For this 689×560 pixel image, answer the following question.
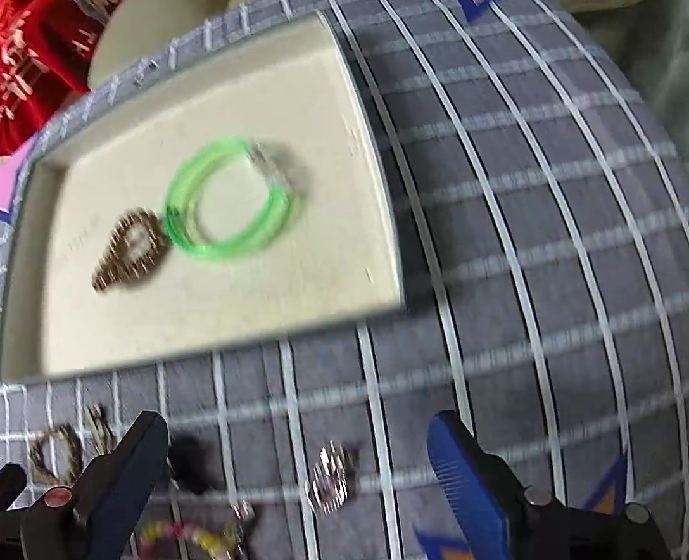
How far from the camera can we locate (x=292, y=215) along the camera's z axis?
0.682 ft

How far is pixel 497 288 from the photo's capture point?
174 millimetres

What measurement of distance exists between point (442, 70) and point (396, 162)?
3.27 inches

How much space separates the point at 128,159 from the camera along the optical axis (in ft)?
0.861

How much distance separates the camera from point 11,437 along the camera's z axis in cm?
21.9

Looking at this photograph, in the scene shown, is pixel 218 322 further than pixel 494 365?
Yes

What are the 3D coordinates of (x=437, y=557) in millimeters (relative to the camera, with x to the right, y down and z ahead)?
(46, 122, 140)

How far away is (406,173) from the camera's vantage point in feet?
0.665

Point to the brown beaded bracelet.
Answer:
(133, 256)

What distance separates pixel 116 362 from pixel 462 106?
0.857 ft

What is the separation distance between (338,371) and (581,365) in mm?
116

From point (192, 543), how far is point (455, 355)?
16.9 centimetres

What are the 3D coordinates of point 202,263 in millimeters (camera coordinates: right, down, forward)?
(-80, -10, 212)

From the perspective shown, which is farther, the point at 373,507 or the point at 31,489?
the point at 31,489

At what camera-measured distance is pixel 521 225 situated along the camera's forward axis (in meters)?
0.181

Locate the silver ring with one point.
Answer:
(330, 478)

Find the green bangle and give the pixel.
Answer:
(230, 198)

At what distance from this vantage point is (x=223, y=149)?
0.731ft

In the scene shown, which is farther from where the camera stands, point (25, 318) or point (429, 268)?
point (25, 318)

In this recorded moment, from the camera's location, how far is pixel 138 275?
0.716ft
